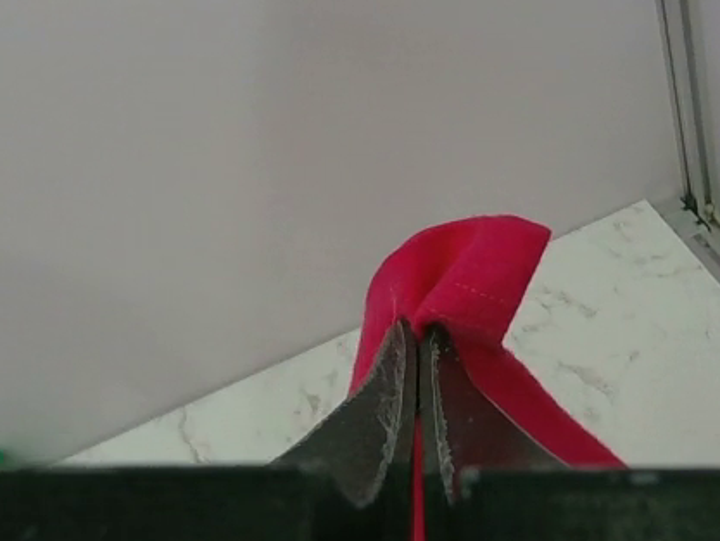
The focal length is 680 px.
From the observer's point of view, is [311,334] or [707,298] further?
[311,334]

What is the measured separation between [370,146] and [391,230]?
109 millimetres

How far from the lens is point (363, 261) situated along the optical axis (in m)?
0.770

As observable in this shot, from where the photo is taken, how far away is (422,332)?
140mm

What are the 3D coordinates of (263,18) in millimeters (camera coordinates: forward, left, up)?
(590, 83, 219)

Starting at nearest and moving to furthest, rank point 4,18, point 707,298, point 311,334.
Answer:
point 4,18 → point 707,298 → point 311,334

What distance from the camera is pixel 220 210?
703mm

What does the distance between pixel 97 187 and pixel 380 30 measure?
0.308 m

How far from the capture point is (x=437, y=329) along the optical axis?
139 mm

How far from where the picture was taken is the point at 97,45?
0.588 m

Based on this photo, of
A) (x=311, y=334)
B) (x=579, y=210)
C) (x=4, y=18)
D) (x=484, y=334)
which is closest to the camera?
(x=484, y=334)

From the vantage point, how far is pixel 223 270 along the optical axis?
0.750 m

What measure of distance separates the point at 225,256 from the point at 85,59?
0.239m

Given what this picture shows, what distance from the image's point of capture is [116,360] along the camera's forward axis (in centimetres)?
80.9

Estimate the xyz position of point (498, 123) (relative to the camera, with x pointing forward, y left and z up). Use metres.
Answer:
(0.683, -0.143, 0.152)

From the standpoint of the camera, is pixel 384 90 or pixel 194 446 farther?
pixel 194 446

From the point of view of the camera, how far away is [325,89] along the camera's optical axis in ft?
2.091

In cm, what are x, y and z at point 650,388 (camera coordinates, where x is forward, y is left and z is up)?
(60.3, -26.8, -10.9)

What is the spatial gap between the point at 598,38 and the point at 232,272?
0.453 metres

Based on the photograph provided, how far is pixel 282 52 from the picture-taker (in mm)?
611

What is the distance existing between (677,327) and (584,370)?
10.0cm

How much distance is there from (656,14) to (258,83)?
0.394 metres

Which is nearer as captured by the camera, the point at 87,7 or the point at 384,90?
the point at 87,7
